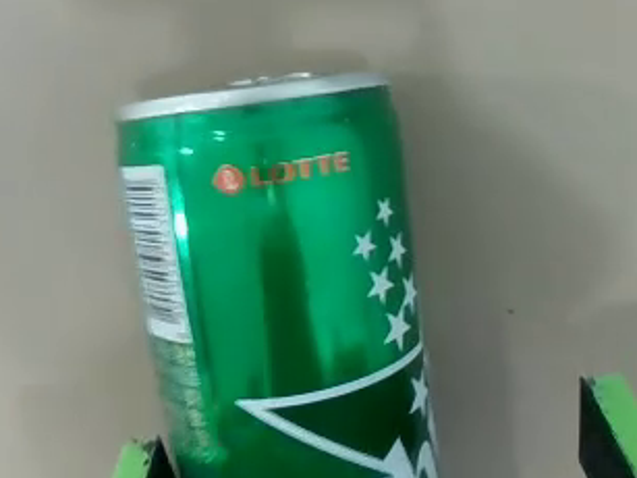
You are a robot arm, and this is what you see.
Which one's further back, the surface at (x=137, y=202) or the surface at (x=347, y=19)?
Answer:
the surface at (x=347, y=19)
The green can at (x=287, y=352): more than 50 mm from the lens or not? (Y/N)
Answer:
Y
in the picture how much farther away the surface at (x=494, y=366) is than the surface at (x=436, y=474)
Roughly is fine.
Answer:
approximately 28 mm
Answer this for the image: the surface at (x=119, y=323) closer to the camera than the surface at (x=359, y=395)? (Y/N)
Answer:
N
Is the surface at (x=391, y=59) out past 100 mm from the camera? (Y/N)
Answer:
Y
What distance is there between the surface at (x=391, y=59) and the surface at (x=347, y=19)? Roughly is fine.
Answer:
approximately 13 mm
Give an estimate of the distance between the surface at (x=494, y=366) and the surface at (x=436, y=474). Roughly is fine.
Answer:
approximately 37 mm
